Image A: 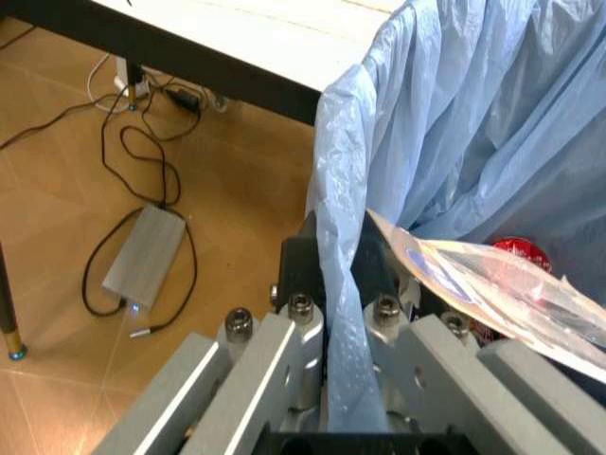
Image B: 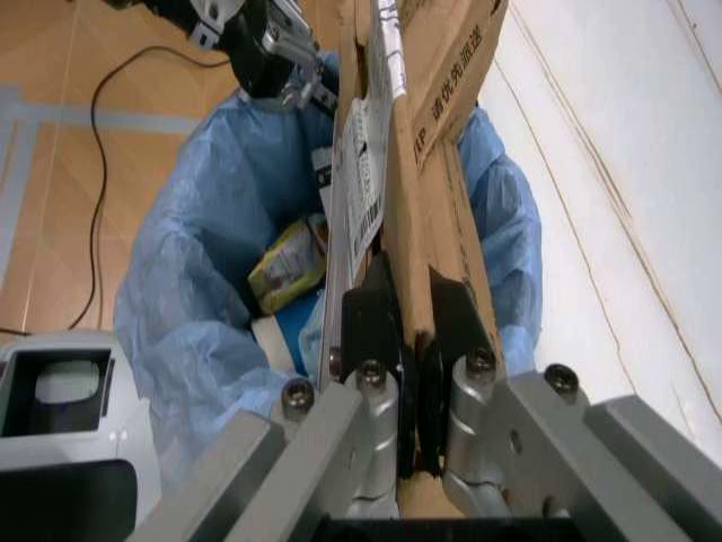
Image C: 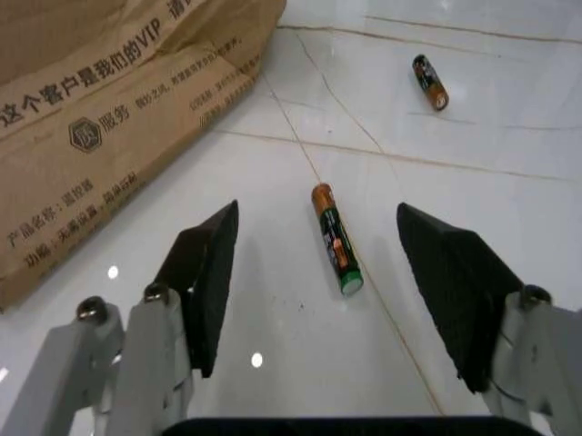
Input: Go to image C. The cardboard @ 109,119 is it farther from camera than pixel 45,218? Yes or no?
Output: Yes
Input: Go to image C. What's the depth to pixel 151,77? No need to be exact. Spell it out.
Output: One hundred fifty-six millimetres
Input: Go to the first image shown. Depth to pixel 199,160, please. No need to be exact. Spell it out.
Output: One thousand one hundred eighty-eight millimetres
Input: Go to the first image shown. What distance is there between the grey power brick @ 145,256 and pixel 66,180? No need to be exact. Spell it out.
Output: Three hundred thirty-seven millimetres
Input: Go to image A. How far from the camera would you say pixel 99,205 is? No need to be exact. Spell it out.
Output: Nine hundred seventy-five millimetres
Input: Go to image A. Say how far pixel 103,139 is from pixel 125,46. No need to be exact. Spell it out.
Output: Nine hundred sixty-two millimetres
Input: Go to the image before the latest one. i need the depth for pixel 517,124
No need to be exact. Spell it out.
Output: Four hundred forty-three millimetres
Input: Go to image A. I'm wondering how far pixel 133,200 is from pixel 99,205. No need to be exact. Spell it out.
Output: Ninety-eight millimetres
